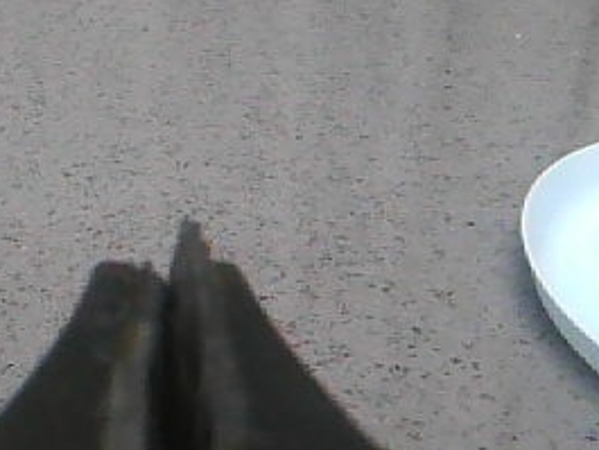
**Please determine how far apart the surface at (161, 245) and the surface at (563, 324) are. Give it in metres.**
0.143 metres.

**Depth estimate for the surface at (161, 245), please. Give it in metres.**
0.415 metres.

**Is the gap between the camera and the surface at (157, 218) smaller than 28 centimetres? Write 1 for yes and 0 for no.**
0

